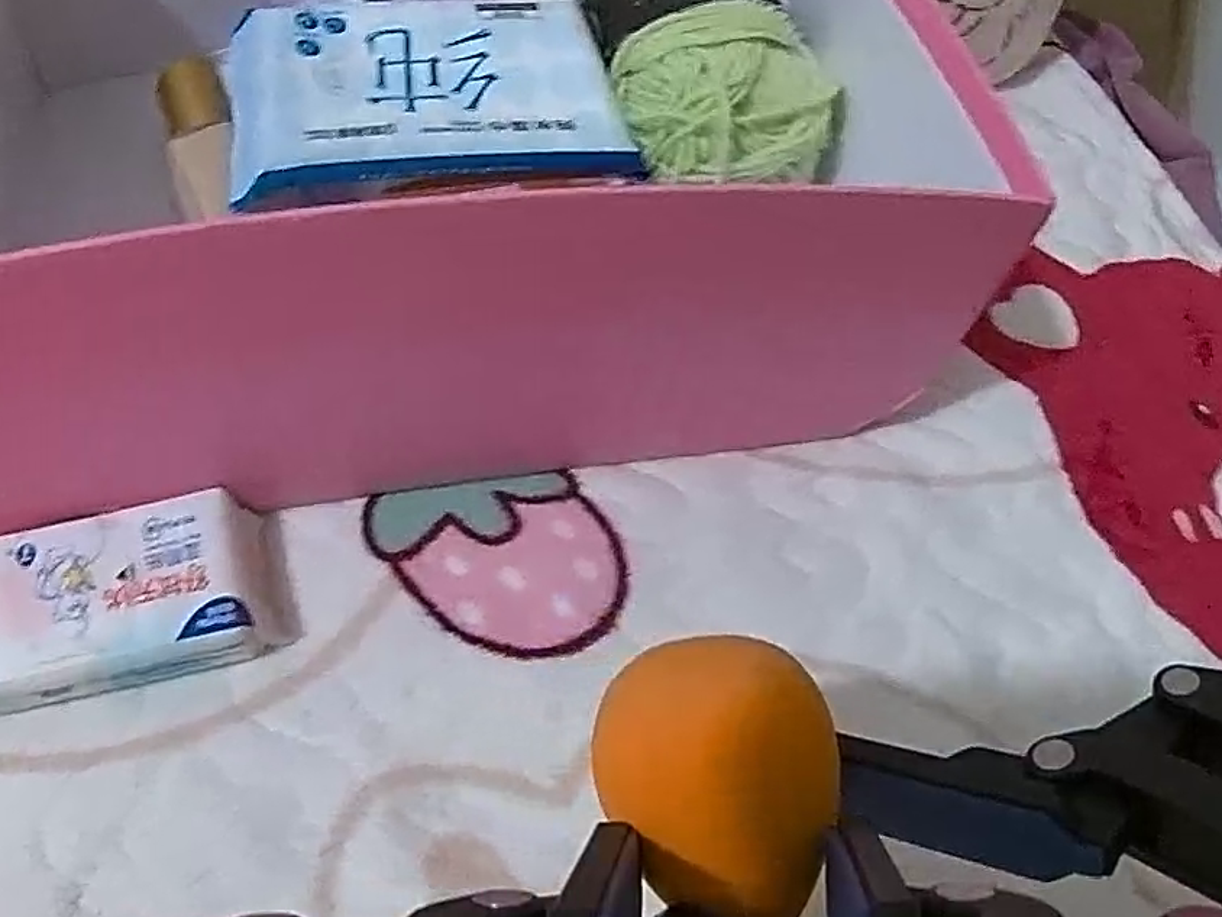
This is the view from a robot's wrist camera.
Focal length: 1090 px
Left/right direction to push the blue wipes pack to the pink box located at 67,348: left.
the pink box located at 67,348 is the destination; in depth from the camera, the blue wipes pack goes closer
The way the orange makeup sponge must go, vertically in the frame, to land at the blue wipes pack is up.
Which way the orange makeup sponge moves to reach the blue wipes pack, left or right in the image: left.
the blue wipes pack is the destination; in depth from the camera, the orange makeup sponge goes farther
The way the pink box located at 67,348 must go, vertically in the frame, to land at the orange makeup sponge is down.
